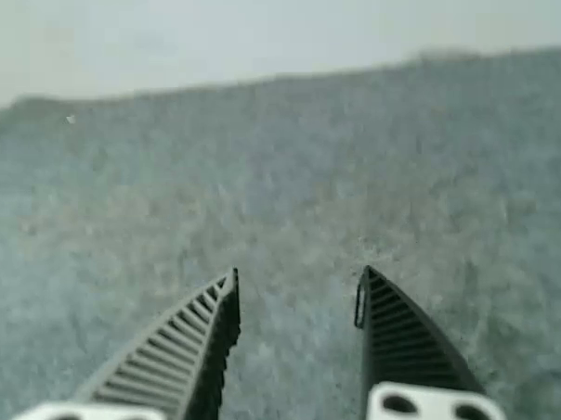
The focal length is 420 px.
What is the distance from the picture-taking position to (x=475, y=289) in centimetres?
22.4

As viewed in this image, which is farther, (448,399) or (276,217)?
(276,217)

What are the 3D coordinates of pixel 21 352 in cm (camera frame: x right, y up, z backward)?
(-16.1, -8.9, -26.2)

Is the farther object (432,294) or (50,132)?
(50,132)

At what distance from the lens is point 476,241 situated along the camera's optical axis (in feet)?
0.80

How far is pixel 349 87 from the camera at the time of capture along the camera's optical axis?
376 millimetres

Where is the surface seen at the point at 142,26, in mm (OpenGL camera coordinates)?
(-148, 197, -451)

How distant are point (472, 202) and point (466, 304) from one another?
7.3 cm

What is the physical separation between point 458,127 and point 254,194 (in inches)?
6.28

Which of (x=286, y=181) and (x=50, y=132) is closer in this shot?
(x=286, y=181)

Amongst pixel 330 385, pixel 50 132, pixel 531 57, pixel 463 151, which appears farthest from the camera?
pixel 50 132

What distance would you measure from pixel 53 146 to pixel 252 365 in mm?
331

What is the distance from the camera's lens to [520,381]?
0.19 meters

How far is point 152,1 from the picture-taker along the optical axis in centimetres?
43.0

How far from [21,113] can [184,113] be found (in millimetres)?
222

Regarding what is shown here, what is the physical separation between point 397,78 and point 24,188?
351mm

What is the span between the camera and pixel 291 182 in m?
0.31

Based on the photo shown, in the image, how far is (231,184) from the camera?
32.4 centimetres

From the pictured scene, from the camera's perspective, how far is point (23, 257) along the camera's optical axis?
322 mm

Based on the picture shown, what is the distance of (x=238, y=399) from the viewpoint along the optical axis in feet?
0.70

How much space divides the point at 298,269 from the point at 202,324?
0.523 ft

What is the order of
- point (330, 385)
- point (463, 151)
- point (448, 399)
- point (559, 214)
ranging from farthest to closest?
point (463, 151), point (559, 214), point (330, 385), point (448, 399)

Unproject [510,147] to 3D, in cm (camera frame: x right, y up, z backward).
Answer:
(15.7, 4.2, -28.7)
